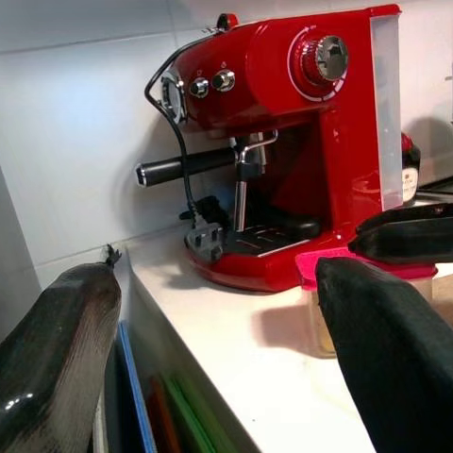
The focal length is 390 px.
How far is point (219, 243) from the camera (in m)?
0.454
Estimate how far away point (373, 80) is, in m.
0.429
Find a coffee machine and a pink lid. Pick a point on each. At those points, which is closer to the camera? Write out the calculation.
Coffee machine: pixel (299, 92), depth ≈ 39.9 cm
Pink lid: pixel (306, 261), depth ≈ 32.2 cm
Comparison: 32.2 < 39.9
Closer: pink lid
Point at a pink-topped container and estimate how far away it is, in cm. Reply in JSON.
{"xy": [419, 276], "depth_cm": 26.5}
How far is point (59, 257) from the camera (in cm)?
58.4
